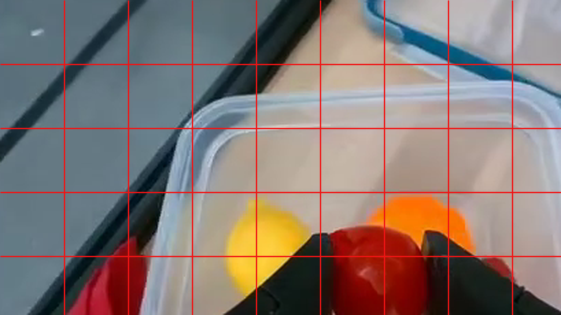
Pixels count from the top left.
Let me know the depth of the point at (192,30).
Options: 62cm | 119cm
119cm
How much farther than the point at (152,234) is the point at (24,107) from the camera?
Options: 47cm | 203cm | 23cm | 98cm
98cm
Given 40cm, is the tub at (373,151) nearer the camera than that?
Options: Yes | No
Yes
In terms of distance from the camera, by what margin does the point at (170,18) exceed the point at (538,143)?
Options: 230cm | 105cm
105cm
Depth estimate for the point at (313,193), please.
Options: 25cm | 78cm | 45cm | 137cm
25cm
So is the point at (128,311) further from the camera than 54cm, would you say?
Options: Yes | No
No
